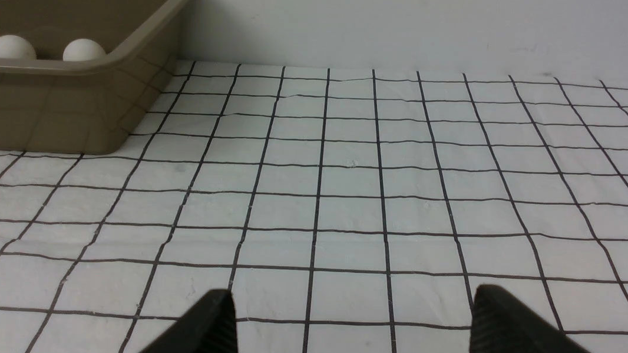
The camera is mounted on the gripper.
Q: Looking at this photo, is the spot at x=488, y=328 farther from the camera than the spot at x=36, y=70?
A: no
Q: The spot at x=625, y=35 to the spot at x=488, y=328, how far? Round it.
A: 55cm
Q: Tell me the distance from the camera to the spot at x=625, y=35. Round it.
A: 54cm
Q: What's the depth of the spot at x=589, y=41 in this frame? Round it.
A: 55cm
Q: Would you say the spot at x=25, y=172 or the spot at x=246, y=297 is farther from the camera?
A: the spot at x=25, y=172
